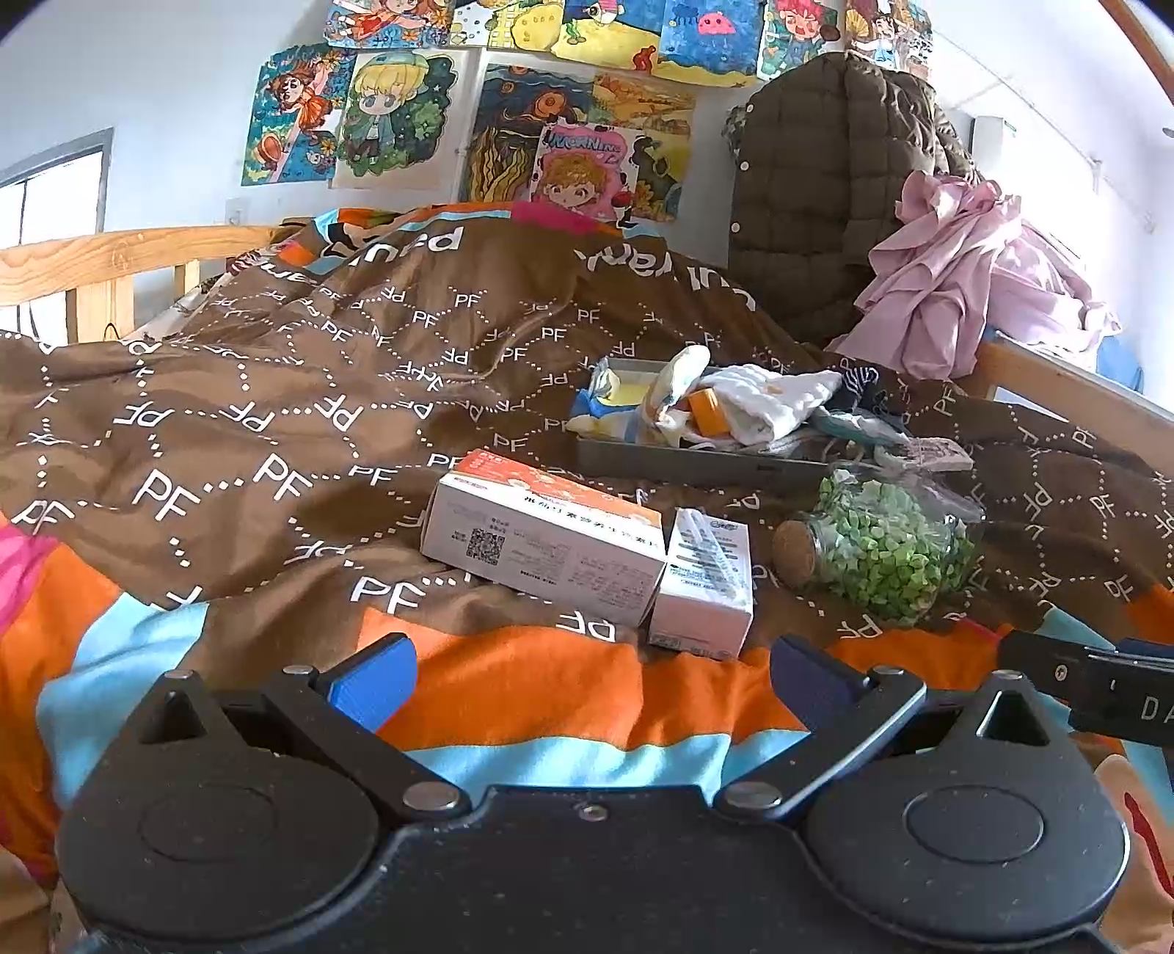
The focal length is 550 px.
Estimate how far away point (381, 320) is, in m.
0.61
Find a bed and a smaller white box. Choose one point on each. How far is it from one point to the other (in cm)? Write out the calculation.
Bed: at (221, 412), depth ≈ 29.9 cm
Smaller white box: at (705, 588), depth ≈ 29.7 cm
Offset across the image ≈ 32.7 cm
Depth offset = 29.9 - 29.7 = 0.2 cm
Distance = sqrt(offset across the image^2 + depth offset^2) = sqrt(32.7^2 + 0.2^2) = 32.7 cm
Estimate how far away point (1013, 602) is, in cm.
31.7
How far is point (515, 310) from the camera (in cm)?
71.1
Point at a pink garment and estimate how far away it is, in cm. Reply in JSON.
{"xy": [976, 272], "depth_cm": 59.4}
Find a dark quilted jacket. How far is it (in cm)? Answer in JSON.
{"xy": [830, 191], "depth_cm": 83.2}
